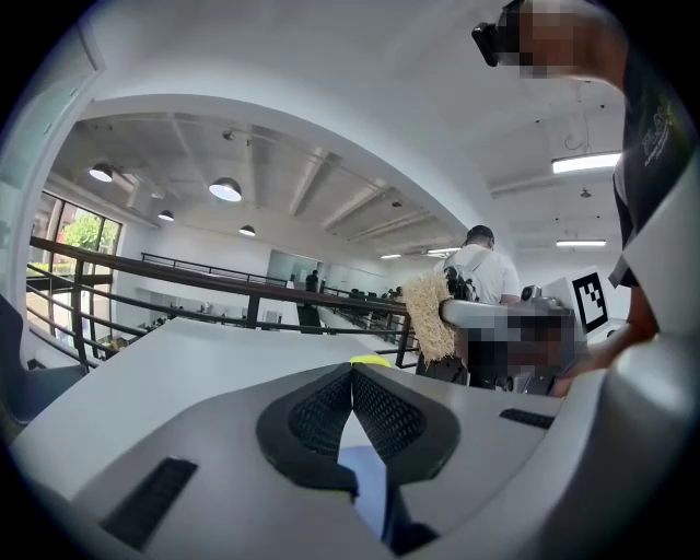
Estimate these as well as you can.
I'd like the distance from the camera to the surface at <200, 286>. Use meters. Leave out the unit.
0.740
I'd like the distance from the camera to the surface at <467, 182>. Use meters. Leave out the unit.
2.133
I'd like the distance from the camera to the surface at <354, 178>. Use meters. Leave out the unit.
3.815
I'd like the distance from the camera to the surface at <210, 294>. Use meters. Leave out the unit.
4.940
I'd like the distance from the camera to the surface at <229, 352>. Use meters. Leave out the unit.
0.503
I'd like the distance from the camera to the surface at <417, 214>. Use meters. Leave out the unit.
4.542
